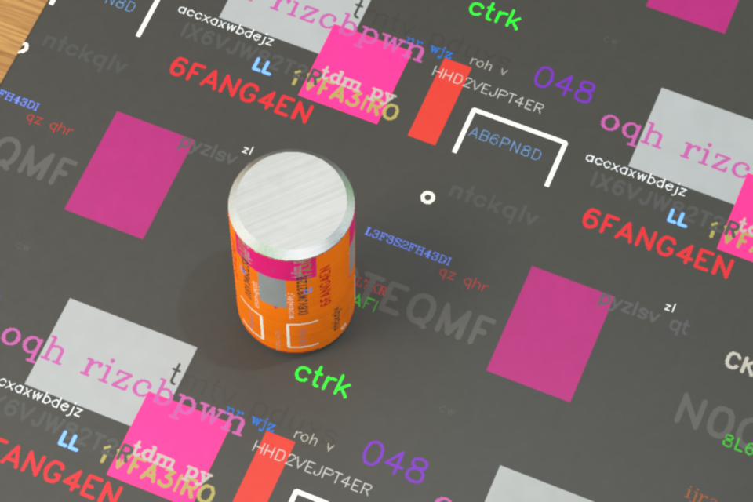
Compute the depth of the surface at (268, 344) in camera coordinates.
4.6ft
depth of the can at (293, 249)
4.2ft
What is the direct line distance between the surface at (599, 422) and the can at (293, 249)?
0.7ft
